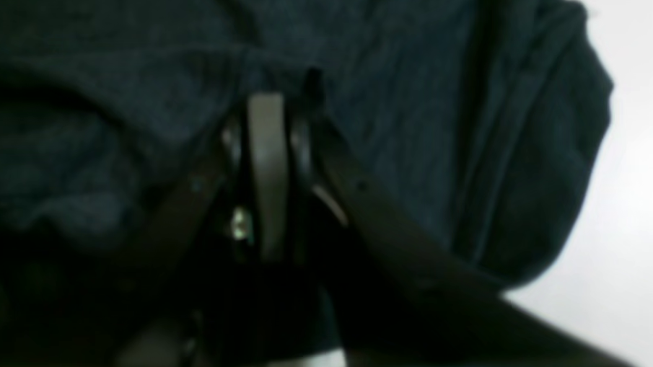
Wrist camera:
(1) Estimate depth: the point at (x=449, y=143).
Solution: 0.115 meters
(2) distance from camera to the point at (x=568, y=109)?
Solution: 0.118 meters
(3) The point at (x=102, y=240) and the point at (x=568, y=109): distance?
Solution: 0.135 meters
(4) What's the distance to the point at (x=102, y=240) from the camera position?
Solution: 0.104 meters
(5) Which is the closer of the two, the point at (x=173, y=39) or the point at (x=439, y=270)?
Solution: The point at (x=439, y=270)
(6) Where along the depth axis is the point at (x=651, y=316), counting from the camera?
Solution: 0.111 meters
